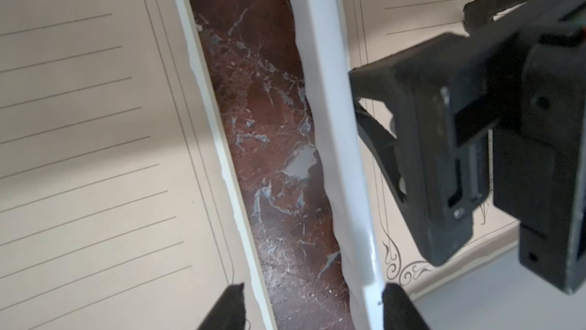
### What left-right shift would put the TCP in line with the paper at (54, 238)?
Should be 10.6 cm to the left.

